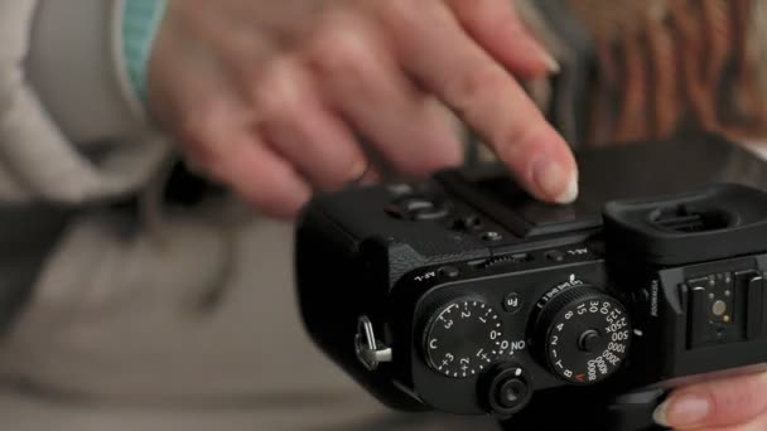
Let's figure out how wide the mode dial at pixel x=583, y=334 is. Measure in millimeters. 22 millimetres
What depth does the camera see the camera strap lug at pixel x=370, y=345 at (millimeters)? 480 millimetres
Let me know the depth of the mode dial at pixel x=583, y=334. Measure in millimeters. 473 millimetres
